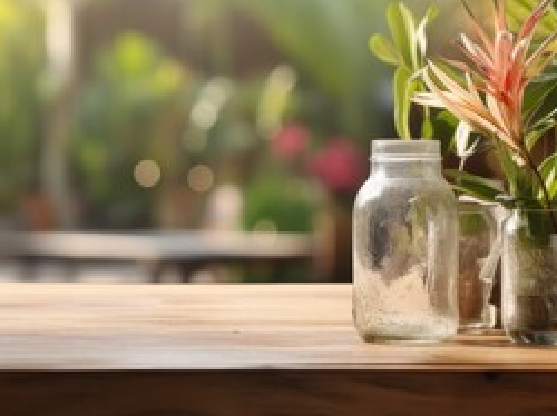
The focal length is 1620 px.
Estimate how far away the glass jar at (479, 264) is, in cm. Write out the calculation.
Endpoints: (479, 201), (479, 331)
True size ≈ 12.5 cm
Apparent size = 331 - 201 = 130 px
Distance = focal length · true size / apparent size = 1620 · 12.5 / 130 = 155.8 cm
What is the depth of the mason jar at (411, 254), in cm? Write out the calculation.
Endpoints: (405, 139), (405, 342)
True size ≈ 18.0 cm
Apparent size = 342 - 139 = 203 px
Distance = focal length · true size / apparent size = 1620 · 18.0 / 203 = 143.6 cm
